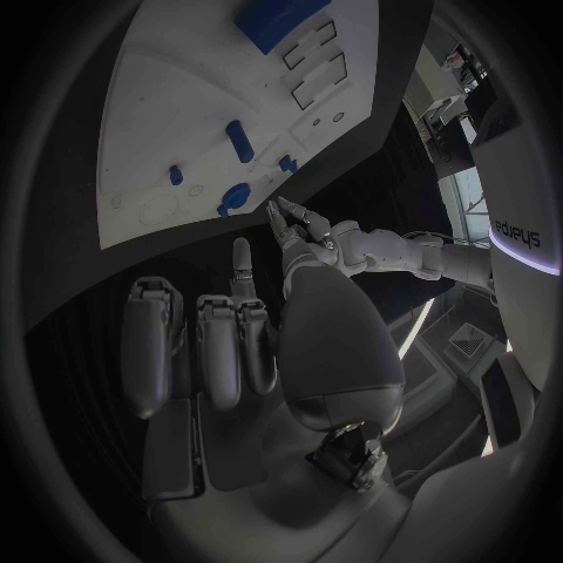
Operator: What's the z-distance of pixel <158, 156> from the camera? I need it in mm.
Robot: 103
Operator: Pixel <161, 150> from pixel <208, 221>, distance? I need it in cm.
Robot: 24.2
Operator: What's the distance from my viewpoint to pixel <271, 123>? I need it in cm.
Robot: 16.9
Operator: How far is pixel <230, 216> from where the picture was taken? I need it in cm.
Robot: 39.2
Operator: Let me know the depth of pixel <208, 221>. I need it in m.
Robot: 0.334
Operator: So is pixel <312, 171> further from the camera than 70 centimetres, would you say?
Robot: nope
